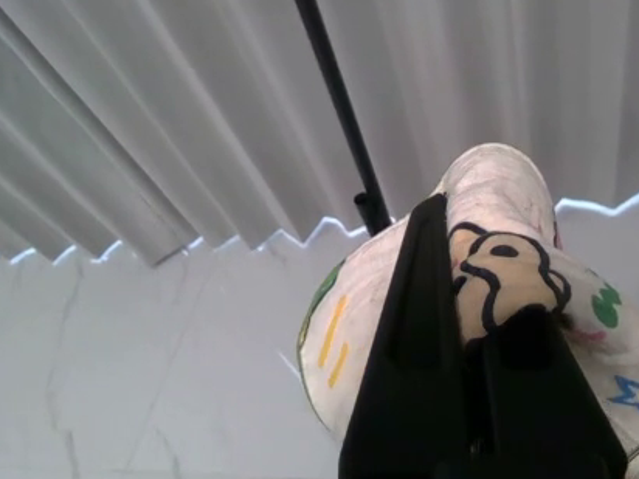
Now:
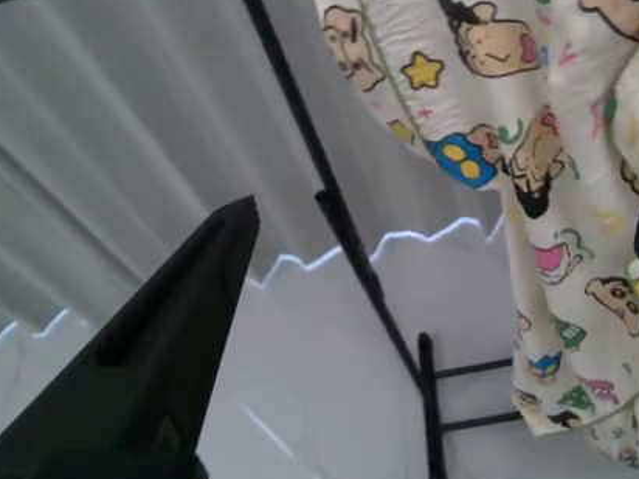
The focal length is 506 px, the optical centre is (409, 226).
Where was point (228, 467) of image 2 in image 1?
[252, 418]
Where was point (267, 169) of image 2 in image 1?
[319, 134]
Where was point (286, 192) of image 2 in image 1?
[336, 159]
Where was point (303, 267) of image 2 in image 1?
[346, 233]
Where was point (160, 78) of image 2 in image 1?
[221, 34]
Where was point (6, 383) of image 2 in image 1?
[64, 302]
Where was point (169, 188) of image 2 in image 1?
[223, 142]
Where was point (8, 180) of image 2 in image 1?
[73, 118]
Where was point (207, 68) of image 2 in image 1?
[268, 29]
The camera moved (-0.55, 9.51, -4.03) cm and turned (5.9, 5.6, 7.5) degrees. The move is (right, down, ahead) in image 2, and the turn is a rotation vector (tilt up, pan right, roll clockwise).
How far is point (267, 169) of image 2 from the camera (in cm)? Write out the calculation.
In image 1: (319, 134)
Lens distortion: small
Without the rotation = (319, 134) rotated by (-5.9, -5.6, -7.5) degrees = (260, 201)
Disparity in y = 201 - 169 = 32 px
Pixels from centre = 201 - 226 = -25 px
Depth = (focal length × move down - pixels from centre × move ahead) / disparity = (506 × 9.51 - (-25) × (-4.03)) / 32 = (4812.06 - 100.75) / 32 = 4711.31 / 32 = 147.2 cm
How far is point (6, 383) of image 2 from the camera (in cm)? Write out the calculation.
In image 1: (64, 302)
Lens distortion: too large to triangulate
Estimated depth ≈ 170.5 cm
